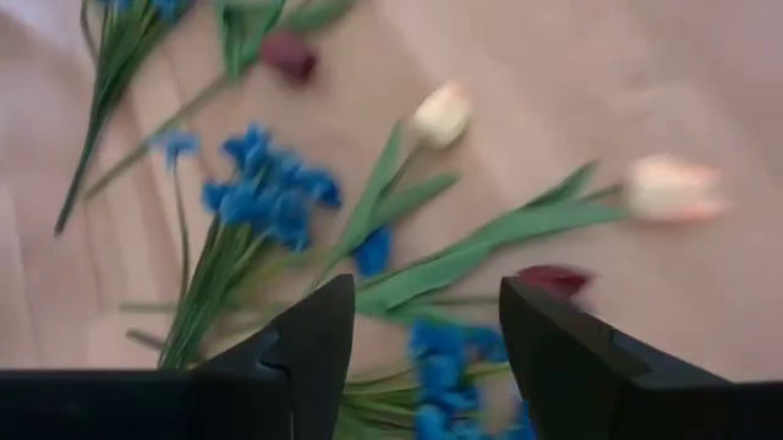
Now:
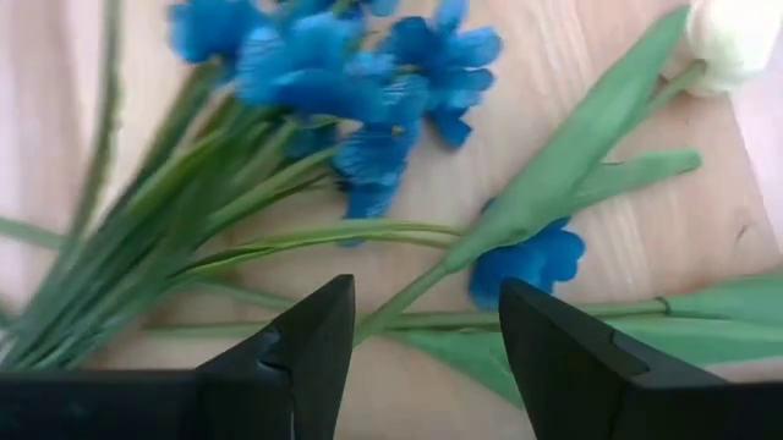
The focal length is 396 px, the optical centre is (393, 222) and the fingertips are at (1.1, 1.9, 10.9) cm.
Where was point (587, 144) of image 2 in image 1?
[379, 187]
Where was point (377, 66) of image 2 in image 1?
[275, 192]
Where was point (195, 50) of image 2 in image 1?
[213, 209]
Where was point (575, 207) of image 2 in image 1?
[382, 220]
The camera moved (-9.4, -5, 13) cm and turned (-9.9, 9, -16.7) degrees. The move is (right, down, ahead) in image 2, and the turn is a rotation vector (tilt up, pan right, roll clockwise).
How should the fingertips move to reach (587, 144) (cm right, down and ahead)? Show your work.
Match in image 1: (379, 187)
Lens distortion: small
Without the rotation = (379, 187) rotated by (9.9, -9, 16.7) degrees = (337, 104)
Parallax in x = 337 - 587 = -250 px
Pixels from centre = 337 - 393 = -56 px
Depth = (focal length · move right - pixels from centre · move ahead) / parallax = (396 · (-9.4) - (-56) · 13) / (-250) = (-3722.4 - (-728)) / (-250) = -2994.4 / (-250) = 12.0 cm
Right of the camera = (x - centre x) · depth / focal length = (587 - 393) · 12.0 / 396 = 5.9 cm
Down from the camera = (y - centre y) · depth / focal length = (144 - 222) · 12.0 / 396 = -2.4 cm
Offset = (right, down, depth) - fingertips = (5.9, -2.4, 12.0) - (1.1, 1.9, 10.9) = (4.8, -4.3, 1.1) cm
Between the fingers? no
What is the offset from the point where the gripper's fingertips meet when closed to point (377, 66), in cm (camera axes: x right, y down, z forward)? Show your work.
Match in image 1: (275, 192)
Lens distortion: small
Without the rotation = (275, 192) rotated by (9.9, -9, 16.7) degrees = (224, 72)
Parallax in x = 224 - 377 = -153 px
Pixels from centre = 224 - 393 = -169 px
Depth = (focal length · move right - pixels from centre · move ahead) / parallax = (396 · (-9.4) - (-169) · 13) / (-153) = (-3722.4 - (-2197)) / (-153) = -1525.4 / (-153) = 10.0 cm
Right of the camera = (x - centre x) · depth / focal length = (377 - 393) · 10.0 / 396 = -0.4 cm
Down from the camera = (y - centre y) · depth / focal length = (66 - 222) · 10.0 / 396 = -3.9 cm
Offset = (right, down, depth) - fingertips = (-0.4, -3.9, 10.0) - (1.1, 1.9, 10.9) = (-1.5, -5.8, -0.9) cm
Between the fingers? no
